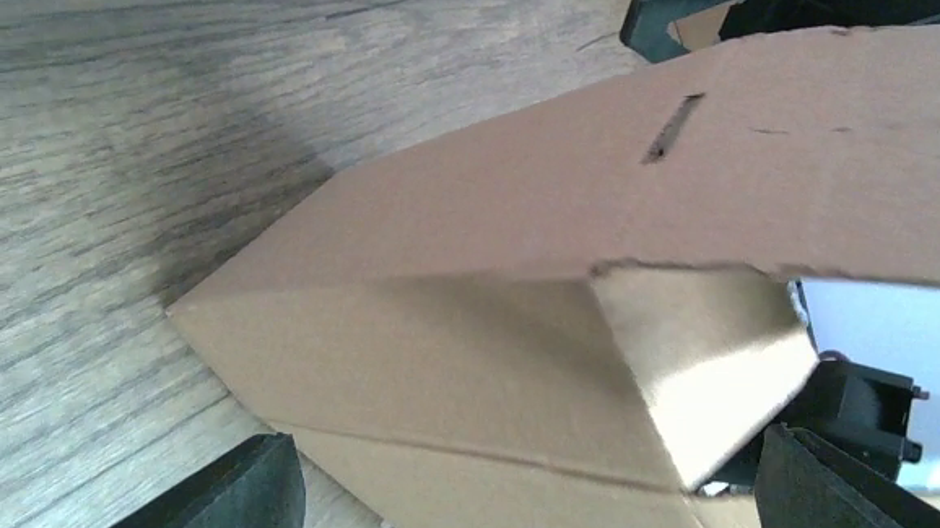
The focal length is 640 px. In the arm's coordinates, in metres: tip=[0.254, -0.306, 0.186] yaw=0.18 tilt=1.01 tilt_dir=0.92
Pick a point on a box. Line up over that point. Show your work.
Box: at (522, 324)
Going straight down, the gripper lands at: (127, 403)
Error right in the picture ≈ 0.006 m
Error up in the picture ≈ 0.022 m
Picture right, in the arm's axes = (cos(yaw), sin(yaw)) = (cos(0.18), sin(0.18)) = (0.984, 0.179)
Picture up, in the arm's axes = (-sin(yaw), cos(yaw)) = (-0.179, 0.984)
Move = error right · picture right + error up · picture up = 0.006 · (0.984, 0.179) + 0.022 · (-0.179, 0.984) = (0.002, 0.023) m
New position = tip + move = (0.254, -0.306) + (0.002, 0.023) = (0.256, -0.283) m
Length of the move = √(0.002² + 0.023²) = 0.023 m
Lined up before moving (within 0.02 m)? 0.023 ≥ 0.02, so no
